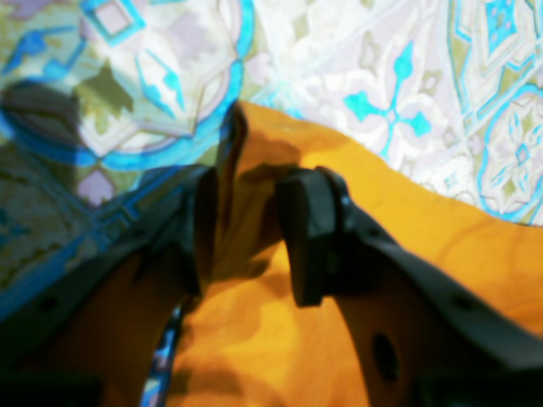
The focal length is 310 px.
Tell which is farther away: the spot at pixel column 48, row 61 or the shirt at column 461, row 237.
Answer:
the shirt at column 461, row 237
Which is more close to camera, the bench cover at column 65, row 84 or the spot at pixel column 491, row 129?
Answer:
the bench cover at column 65, row 84
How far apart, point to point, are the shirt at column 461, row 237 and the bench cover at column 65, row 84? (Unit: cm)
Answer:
20 cm
